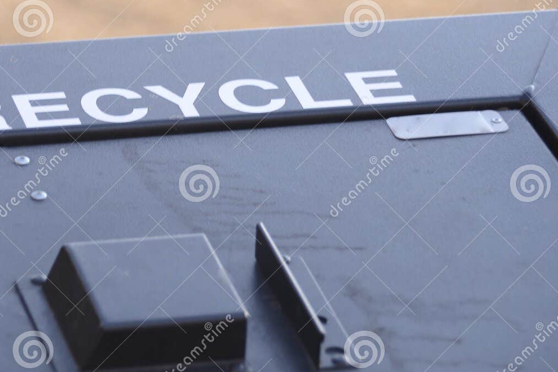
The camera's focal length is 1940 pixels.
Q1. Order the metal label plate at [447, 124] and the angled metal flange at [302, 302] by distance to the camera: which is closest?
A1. angled metal flange

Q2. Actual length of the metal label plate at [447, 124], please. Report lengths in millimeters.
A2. 75

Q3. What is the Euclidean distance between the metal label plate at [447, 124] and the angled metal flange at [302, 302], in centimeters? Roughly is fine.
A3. 24

